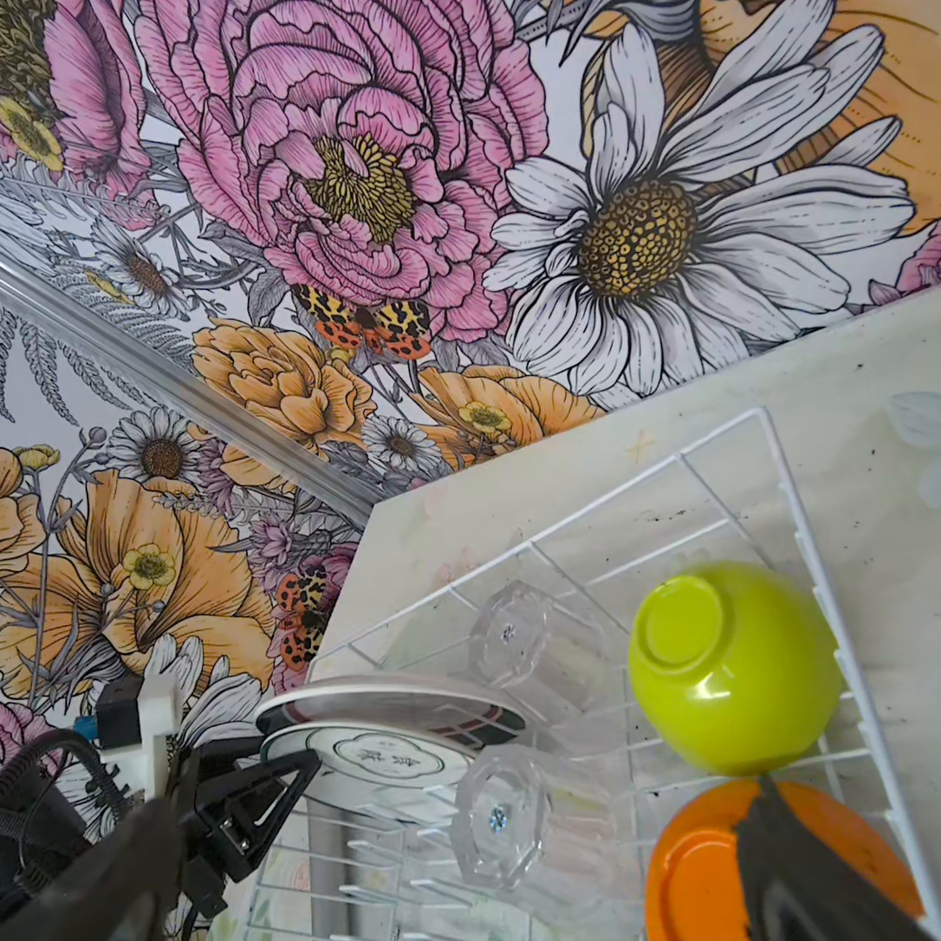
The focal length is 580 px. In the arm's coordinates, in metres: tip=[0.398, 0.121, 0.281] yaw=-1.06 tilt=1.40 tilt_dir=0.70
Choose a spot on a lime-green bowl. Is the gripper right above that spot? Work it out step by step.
Lime-green bowl: pixel (736, 678)
Going straight down, the gripper lands: below the picture
Offset right in the picture ≈ -0.015 m
Offset up in the picture ≈ 0.118 m
Picture right, in the arm's axes = (cos(yaw), sin(yaw)) = (cos(-1.06), sin(-1.06)) = (0.489, -0.872)
Picture up, in the arm's axes = (-sin(yaw), cos(yaw)) = (0.872, 0.489)
Move = offset right × picture right + offset up × picture up = -0.015 × (0.489, -0.872) + 0.118 × (0.872, 0.489) = (0.096, 0.071) m
Goal = tip + move = (0.398, 0.121) + (0.096, 0.071) = (0.494, 0.192) m
Distance to move = √(0.096² + 0.071²) = 0.119 m
Lined up (within 0.02 m)? 0.119 ≥ 0.02, so no
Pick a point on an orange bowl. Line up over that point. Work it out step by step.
Orange bowl: pixel (695, 894)
Going straight down, the gripper lands: below the picture
Offset right in the picture ≈ -0.061 m
Offset up in the picture ≈ 0.042 m
Picture right, in the arm's axes = (cos(yaw), sin(yaw)) = (cos(-1.06), sin(-1.06)) = (0.489, -0.872)
Picture up, in the arm's axes = (-sin(yaw), cos(yaw)) = (0.872, 0.489)
Move = offset right × picture right + offset up × picture up = -0.061 × (0.489, -0.872) + 0.042 × (0.872, 0.489) = (0.007, 0.074) m
Goal = tip + move = (0.398, 0.121) + (0.007, 0.074) = (0.405, 0.195) m
Distance to move = √(0.007² + 0.074²) = 0.074 m
Lined up before moving (within 0.02 m)? 0.074 ≥ 0.02, so no
